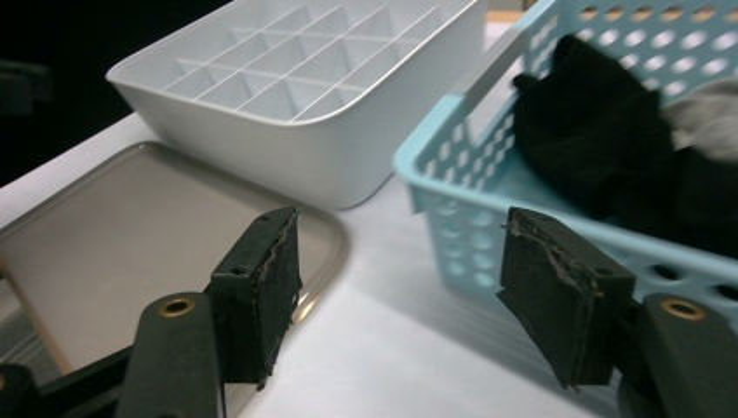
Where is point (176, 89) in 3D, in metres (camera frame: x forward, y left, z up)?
(0.372, 0.189, 0.118)

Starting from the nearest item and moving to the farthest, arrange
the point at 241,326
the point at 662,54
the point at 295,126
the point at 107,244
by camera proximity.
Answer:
the point at 241,326, the point at 295,126, the point at 662,54, the point at 107,244

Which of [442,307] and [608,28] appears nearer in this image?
[442,307]

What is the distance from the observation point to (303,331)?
20.5 cm

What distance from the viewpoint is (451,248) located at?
0.175m

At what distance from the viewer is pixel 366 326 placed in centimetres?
20.0

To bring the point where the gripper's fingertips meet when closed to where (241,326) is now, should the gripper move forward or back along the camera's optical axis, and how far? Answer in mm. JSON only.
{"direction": "back", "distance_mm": 41}

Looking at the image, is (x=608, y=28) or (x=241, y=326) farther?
(x=608, y=28)

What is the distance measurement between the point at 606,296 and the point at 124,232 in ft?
1.110

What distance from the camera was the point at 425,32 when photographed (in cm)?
35.1

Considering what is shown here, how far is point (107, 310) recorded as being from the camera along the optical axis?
9.77 inches

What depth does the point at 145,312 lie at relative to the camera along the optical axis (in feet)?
0.212

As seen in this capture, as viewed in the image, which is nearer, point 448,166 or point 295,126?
point 448,166

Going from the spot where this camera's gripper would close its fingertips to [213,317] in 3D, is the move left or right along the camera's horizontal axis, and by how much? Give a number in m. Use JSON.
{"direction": "left", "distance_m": 0.035}

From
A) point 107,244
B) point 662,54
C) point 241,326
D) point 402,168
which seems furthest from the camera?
point 107,244

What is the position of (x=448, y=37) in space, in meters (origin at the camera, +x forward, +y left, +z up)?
(0.270, -0.058, 0.123)

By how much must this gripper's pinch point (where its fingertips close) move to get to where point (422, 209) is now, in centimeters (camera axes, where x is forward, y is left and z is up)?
(5.5, -1.5, 0.6)

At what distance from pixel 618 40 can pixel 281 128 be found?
22.8 centimetres

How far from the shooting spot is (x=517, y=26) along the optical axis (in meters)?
0.228

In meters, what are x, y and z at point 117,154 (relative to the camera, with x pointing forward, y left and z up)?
(0.399, 0.266, 0.058)

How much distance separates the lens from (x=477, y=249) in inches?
6.44

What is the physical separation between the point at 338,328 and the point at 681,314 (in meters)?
0.162

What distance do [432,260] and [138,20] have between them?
970mm

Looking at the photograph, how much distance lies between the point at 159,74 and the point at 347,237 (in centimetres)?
31.4

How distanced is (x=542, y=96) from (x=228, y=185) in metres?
0.244

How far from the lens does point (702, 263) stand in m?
0.102

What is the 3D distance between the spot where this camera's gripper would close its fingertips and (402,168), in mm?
50
